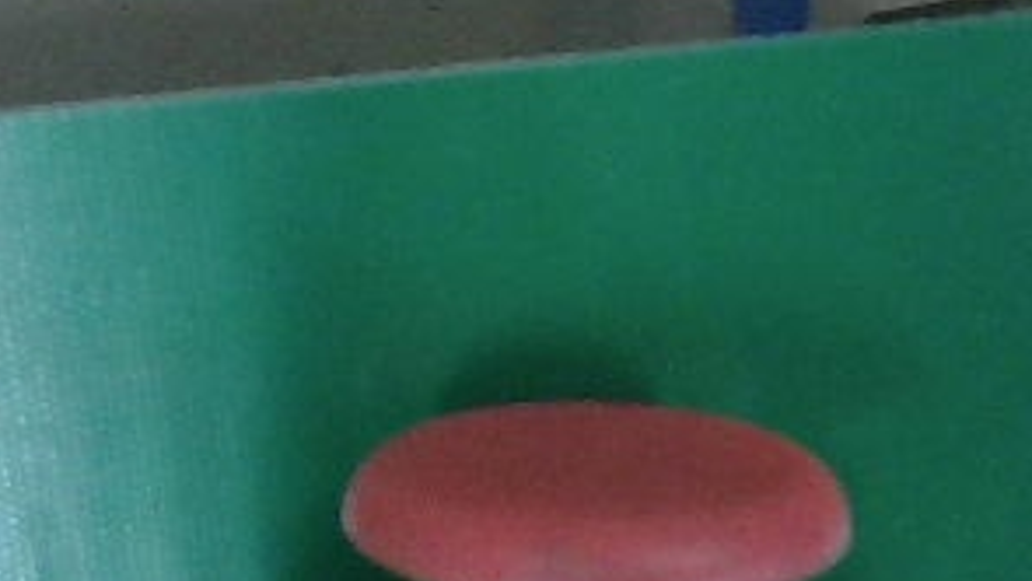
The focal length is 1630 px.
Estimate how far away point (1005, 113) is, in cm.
14.7
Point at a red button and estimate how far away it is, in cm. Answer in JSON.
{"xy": [571, 526], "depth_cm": 12.5}
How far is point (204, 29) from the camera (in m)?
0.211
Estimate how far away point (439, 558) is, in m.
0.127
